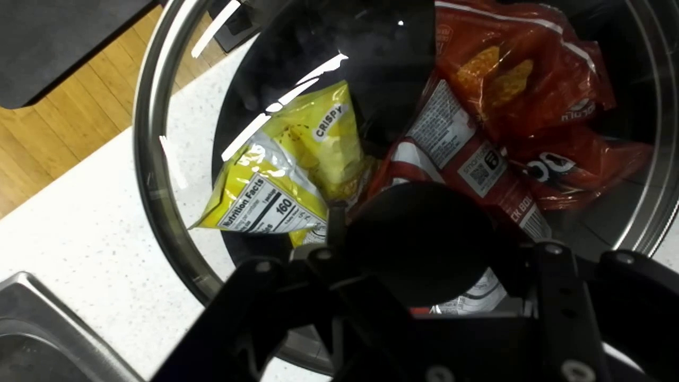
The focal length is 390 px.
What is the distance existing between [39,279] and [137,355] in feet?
0.36

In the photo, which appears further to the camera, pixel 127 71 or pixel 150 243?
pixel 127 71

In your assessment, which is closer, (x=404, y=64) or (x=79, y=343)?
(x=404, y=64)

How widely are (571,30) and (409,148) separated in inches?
4.18

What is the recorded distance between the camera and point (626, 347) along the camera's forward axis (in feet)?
0.37

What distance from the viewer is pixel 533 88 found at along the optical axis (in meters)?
0.23

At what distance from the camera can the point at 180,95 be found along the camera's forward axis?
0.28 metres

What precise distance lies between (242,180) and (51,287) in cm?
25.5

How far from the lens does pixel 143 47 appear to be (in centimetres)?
109.9

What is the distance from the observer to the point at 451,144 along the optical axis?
235mm

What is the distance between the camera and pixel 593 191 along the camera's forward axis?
239mm

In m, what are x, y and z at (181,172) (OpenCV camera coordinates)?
(-0.127, -0.011, 0.303)

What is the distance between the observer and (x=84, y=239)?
12.77 inches

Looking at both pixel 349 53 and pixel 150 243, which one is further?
pixel 150 243

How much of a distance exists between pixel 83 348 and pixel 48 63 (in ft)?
0.84

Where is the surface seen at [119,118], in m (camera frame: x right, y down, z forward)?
(-0.671, -0.206, 1.163)

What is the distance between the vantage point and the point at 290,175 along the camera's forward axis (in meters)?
0.21
